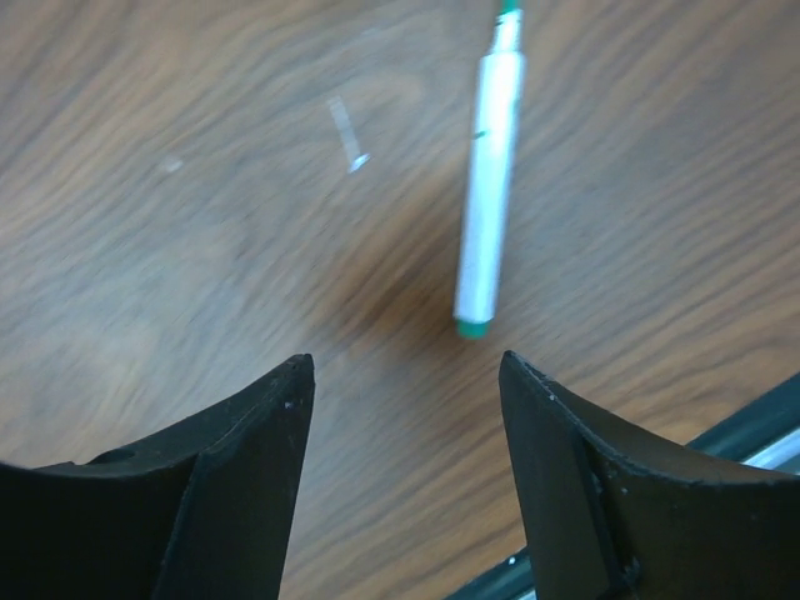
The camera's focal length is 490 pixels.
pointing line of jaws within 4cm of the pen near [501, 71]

no

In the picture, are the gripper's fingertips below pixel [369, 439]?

No.

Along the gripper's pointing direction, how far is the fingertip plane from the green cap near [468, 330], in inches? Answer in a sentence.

Ignoring sideways offset, the green cap near [468, 330] is ahead of the fingertips along the tool axis by 1in.

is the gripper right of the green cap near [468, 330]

no

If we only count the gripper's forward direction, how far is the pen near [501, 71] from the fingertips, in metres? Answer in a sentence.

Along where the gripper points, the separation between its tips and the pen near [501, 71] is 0.08m.

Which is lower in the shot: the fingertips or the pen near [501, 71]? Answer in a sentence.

In the shot, the fingertips appear lower than the pen near [501, 71].

